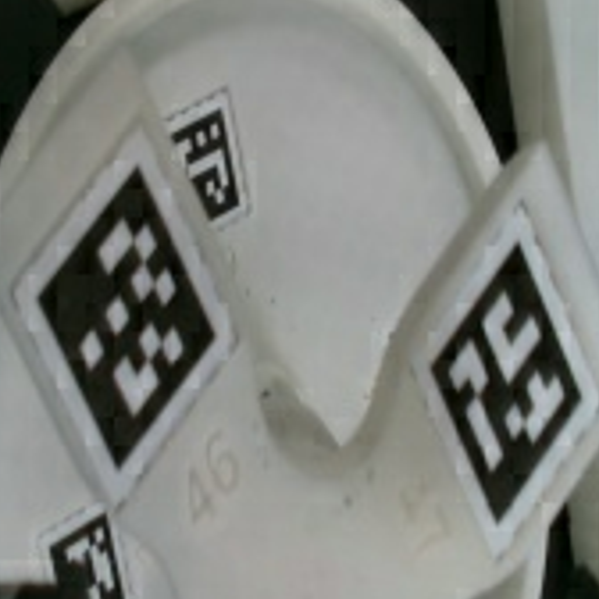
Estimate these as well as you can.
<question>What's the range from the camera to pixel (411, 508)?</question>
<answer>9.6 cm.</answer>
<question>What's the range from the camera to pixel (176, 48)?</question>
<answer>19.4 cm.</answer>
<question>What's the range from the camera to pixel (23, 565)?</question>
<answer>19.3 cm.</answer>
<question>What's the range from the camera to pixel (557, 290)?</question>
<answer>9.9 cm.</answer>
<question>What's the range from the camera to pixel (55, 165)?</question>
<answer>8.6 cm.</answer>
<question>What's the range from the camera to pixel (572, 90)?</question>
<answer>19.0 cm.</answer>
